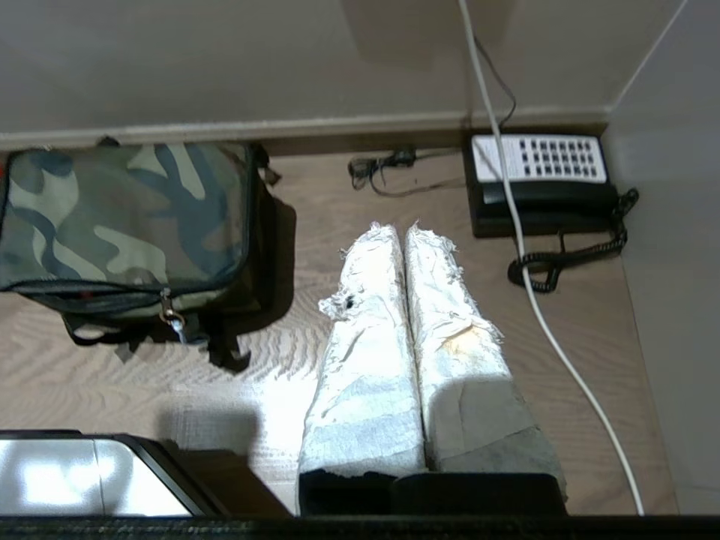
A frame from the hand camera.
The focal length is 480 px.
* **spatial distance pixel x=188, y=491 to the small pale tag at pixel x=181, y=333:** 22.5 centimetres
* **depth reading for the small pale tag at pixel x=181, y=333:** 59.6 centimetres
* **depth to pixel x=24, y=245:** 57.2 centimetres
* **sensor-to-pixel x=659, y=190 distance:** 61.8 centimetres
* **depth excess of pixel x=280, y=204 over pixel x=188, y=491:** 35.9 centimetres
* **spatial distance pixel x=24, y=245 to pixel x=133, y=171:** 15.4 centimetres
